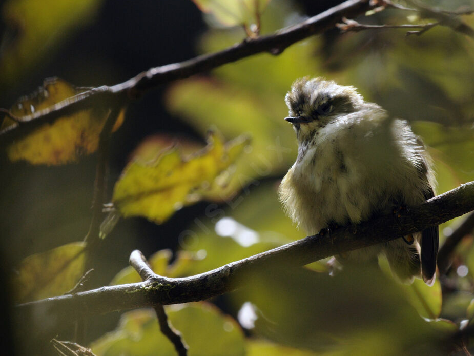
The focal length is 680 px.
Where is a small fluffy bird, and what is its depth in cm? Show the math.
Location: (357, 172)
Edge pixels: (296, 81), (432, 284)
Apparent size = sqrt((432 - 296)^2 + (284 - 81)^2) = 244 px
Physical size ≈ 10.9 cm
Depth = focal length * physical size / apparent size = 680 * 10.9 / 244 = 30.4 cm
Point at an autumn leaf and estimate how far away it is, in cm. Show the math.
Location: (174, 179)
Edge pixels: (115, 204), (247, 142)
Apparent size = sqrt((247 - 115)^2 + (204 - 142)^2) = 146 px
Physical size ≈ 5.7 cm
Depth = focal length * physical size / apparent size = 680 * 5.7 / 146 = 26.5 cm
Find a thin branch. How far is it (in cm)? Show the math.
Location: (101, 178)
Edge pixels: (90, 252), (112, 107)
Apparent size = sqrt((112 - 90)^2 + (252 - 107)^2) = 147 px
Physical size ≈ 5.5 cm
Depth = focal length * physical size / apparent size = 680 * 5.5 / 147 = 25.4 cm
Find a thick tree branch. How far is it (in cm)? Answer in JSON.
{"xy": [276, 257], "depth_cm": 23.7}
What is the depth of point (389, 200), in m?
0.296
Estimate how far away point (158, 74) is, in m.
0.280
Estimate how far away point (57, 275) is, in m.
0.246
